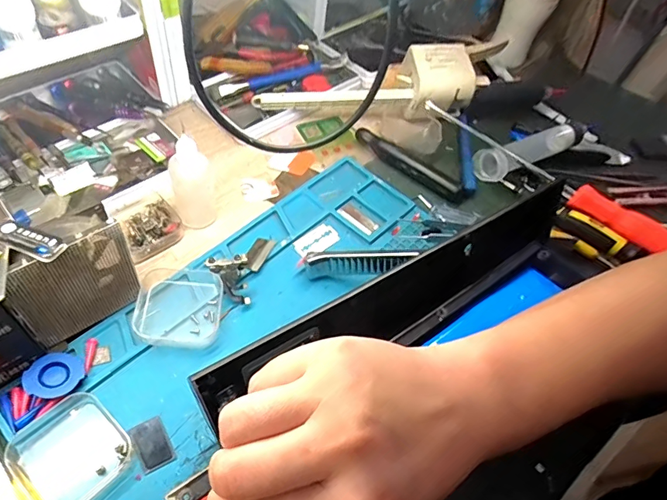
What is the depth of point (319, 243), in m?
0.377
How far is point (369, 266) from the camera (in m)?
0.334
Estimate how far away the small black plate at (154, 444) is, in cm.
28.1
